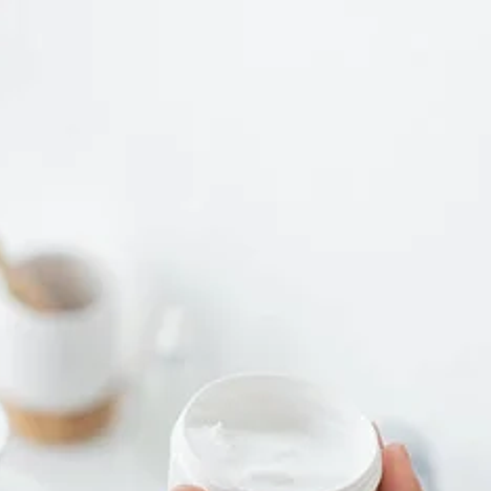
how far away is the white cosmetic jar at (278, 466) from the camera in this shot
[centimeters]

78.8

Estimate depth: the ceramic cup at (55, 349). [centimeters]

107.5

